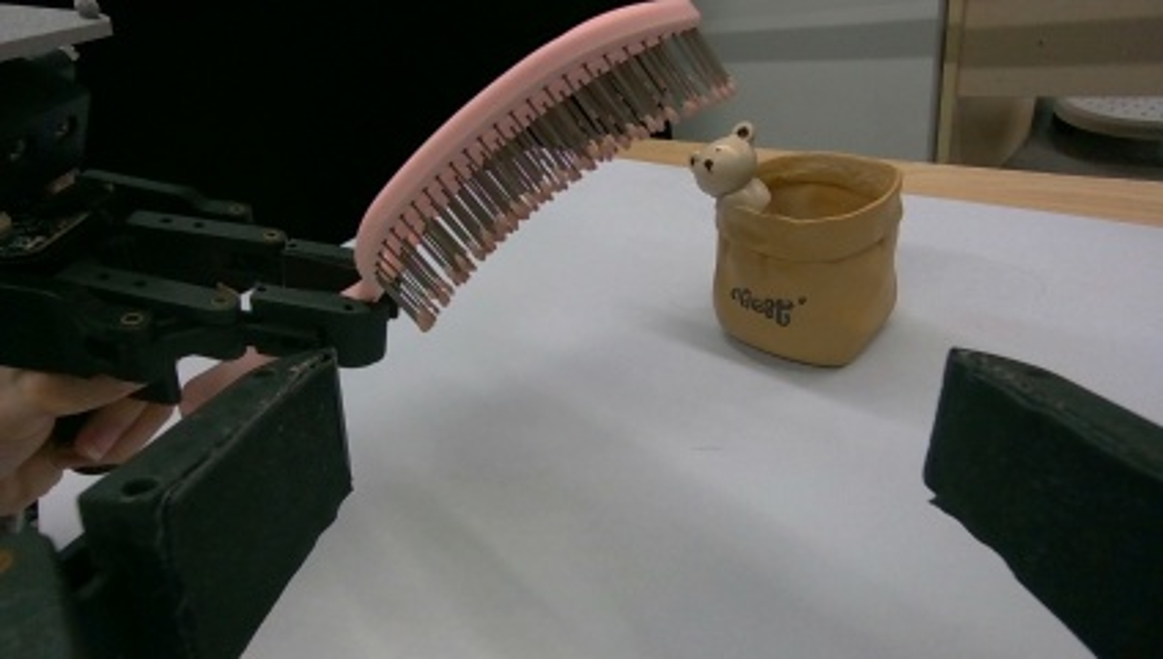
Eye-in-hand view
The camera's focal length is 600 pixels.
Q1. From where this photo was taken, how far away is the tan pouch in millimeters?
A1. ~246 mm

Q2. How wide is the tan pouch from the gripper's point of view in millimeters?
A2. ~74 mm

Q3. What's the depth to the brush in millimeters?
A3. ~146 mm

